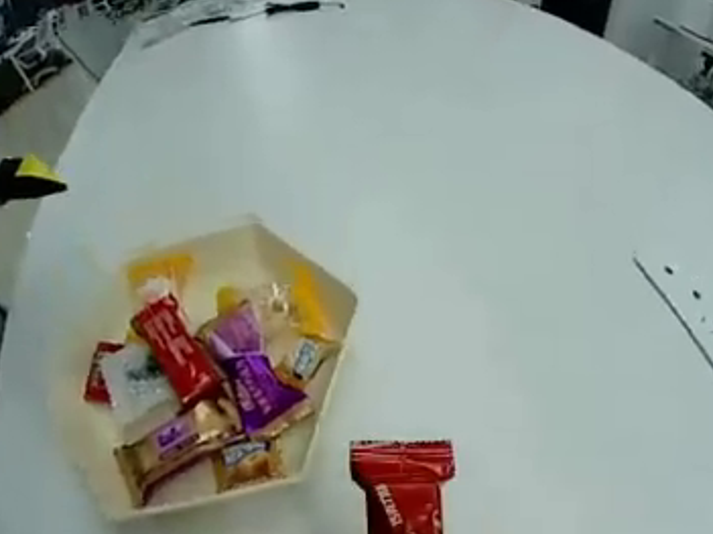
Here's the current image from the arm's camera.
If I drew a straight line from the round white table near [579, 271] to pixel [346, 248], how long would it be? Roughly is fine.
19 cm.
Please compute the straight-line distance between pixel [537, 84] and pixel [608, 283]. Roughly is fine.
42 cm.
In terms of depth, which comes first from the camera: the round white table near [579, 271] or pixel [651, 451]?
Pixel [651, 451].
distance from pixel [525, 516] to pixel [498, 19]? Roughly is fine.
107 cm.
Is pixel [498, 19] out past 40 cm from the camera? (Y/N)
Y.
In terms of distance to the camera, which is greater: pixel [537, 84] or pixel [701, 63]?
Pixel [701, 63].
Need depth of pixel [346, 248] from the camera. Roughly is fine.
34 cm.
